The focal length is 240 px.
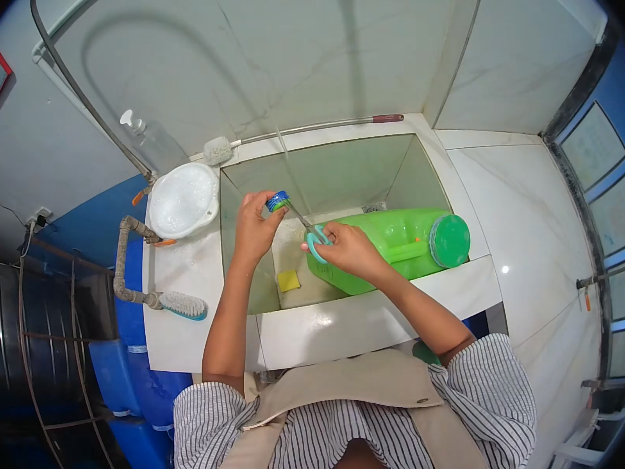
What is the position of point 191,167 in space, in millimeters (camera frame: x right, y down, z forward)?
(-304, -169, 535)

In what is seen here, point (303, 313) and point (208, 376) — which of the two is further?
point (303, 313)

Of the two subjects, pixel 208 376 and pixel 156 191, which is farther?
pixel 156 191

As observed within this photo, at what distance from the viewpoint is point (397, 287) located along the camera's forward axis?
1.069ft

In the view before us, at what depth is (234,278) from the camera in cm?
34.2

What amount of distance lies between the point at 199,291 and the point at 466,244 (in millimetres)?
635

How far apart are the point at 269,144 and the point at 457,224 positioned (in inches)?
20.90

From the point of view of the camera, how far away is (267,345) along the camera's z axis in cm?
47.0

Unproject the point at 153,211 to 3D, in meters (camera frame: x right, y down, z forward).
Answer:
(-0.395, -0.057, 0.503)

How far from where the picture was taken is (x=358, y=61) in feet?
1.529

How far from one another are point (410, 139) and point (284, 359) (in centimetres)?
68.9

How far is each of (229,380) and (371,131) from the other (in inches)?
26.77

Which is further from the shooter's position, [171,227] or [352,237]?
[171,227]

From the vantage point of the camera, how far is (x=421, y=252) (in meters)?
0.459

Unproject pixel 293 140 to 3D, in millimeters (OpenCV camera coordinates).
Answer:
(-53, -265, 643)

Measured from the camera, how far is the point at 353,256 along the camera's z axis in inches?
13.26

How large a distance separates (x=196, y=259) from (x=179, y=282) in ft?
0.246

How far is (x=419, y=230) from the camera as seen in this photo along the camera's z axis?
1.644ft

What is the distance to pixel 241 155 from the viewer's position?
2.070ft

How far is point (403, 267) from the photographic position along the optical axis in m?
0.521

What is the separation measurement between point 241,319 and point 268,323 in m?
0.150
